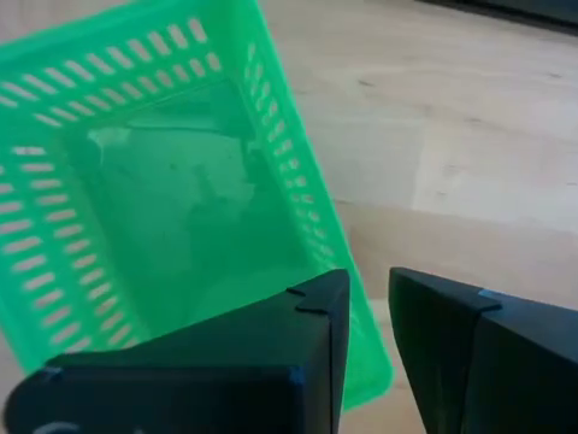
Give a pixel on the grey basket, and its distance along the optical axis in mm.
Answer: The camera can't see the grey basket from here.
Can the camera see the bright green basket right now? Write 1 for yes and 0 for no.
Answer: 1
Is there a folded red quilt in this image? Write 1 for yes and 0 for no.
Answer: 0
